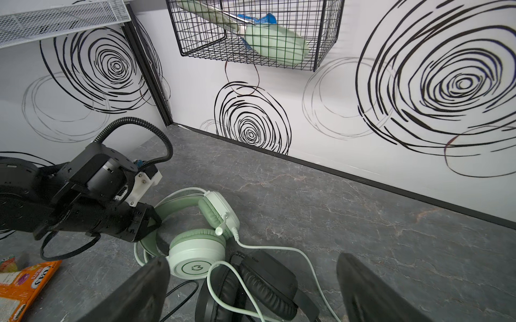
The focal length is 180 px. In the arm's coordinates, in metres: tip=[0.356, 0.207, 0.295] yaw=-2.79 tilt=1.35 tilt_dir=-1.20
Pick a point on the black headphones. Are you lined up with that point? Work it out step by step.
Black headphones: pixel (269, 280)
Going straight down, the gripper lands: below the picture
Error right in the picture ≈ 0.013 m
Error up in the picture ≈ 0.055 m
Picture right, in the arm's axes = (cos(yaw), sin(yaw)) = (cos(-2.79), sin(-2.79)) = (-0.939, -0.344)
Picture up, in the arm's axes = (-sin(yaw), cos(yaw)) = (0.344, -0.939)
Move = error right · picture right + error up · picture up = 0.013 · (-0.939, -0.344) + 0.055 · (0.344, -0.939) = (0.007, -0.056) m
Target = tip + move = (0.356, 0.207) + (0.007, -0.056) = (0.363, 0.151) m
Length of the move = √(0.007² + (-0.056)²) = 0.056 m
Lined up (within 0.02 m)? 0.056 ≥ 0.02, so no
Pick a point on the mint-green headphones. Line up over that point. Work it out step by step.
Mint-green headphones: pixel (197, 247)
Going straight down, the gripper lands: below the picture
Error right in the picture ≈ -0.093 m
Error up in the picture ≈ 0.092 m
Picture right, in the arm's axes = (cos(yaw), sin(yaw)) = (cos(-2.79), sin(-2.79)) = (-0.939, -0.344)
Picture up, in the arm's axes = (-sin(yaw), cos(yaw)) = (0.344, -0.939)
Move = error right · picture right + error up · picture up = -0.093 · (-0.939, -0.344) + 0.092 · (0.344, -0.939) = (0.119, -0.054) m
Target = tip + move = (0.356, 0.207) + (0.119, -0.054) = (0.475, 0.153) m
Length of the move = √(0.119² + (-0.054)²) = 0.131 m
Already lined up (within 0.02 m)? 0.131 ≥ 0.02, so no
